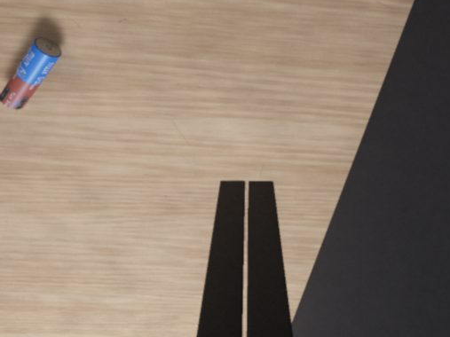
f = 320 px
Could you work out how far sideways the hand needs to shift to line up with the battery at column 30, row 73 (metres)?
left 0.161
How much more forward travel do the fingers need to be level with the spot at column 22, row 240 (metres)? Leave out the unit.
0.147
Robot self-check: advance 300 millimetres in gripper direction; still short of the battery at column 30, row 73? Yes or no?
no
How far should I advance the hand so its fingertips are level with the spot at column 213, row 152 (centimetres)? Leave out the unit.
15.4
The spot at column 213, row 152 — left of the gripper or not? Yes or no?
yes
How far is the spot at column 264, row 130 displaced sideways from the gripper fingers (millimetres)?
right 14
